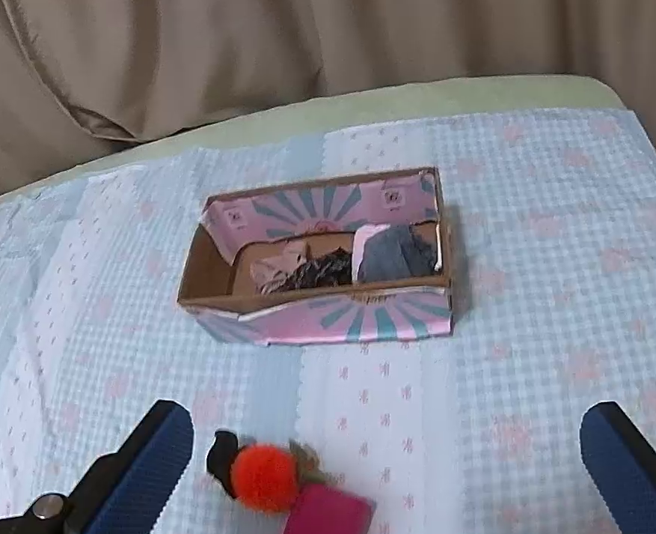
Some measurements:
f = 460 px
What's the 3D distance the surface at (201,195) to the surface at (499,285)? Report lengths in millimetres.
roughly 526 millimetres
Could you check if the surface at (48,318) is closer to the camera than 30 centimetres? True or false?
false
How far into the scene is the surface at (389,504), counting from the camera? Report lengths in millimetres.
roughly 417 millimetres
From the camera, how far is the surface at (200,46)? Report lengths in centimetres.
roughly 82.9 centimetres
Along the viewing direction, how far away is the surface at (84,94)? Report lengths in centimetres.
roughly 86.3 centimetres
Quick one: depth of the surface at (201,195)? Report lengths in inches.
roughly 31.1 inches
